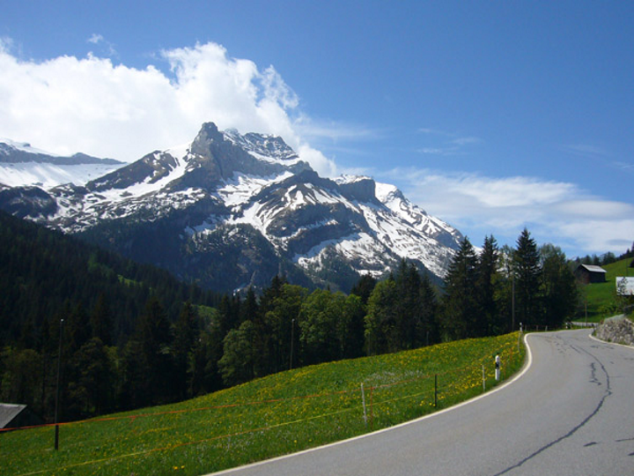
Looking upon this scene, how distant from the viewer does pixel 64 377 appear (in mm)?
76501

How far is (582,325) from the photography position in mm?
66750

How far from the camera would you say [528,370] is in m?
22.1

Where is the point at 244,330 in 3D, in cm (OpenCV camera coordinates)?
(-1211, 1580, 8004)

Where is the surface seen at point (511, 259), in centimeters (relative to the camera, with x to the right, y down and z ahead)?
(3230, 360, 7449)

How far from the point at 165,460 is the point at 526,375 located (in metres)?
15.9

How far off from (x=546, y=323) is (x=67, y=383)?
75.1 meters

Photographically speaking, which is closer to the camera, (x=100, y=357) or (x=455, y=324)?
(x=455, y=324)

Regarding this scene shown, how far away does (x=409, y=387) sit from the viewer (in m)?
21.9

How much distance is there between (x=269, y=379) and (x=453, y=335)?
3188cm

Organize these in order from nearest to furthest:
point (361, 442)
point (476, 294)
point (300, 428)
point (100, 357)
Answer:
point (361, 442), point (300, 428), point (476, 294), point (100, 357)

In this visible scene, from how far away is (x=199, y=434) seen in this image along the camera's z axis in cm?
2019

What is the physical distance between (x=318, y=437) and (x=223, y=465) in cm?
269

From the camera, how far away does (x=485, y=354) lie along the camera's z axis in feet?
102

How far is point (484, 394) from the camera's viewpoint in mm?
17026

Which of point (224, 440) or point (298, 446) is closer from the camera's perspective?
point (298, 446)

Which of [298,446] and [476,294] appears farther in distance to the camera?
[476,294]

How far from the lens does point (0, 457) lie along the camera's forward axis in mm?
28400

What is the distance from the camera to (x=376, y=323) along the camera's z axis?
77107 mm

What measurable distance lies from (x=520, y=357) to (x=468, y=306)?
133 ft

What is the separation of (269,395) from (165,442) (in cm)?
1607

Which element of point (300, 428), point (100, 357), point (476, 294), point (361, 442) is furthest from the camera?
point (100, 357)

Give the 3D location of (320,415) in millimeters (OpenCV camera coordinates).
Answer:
(191, 6679, 17481)
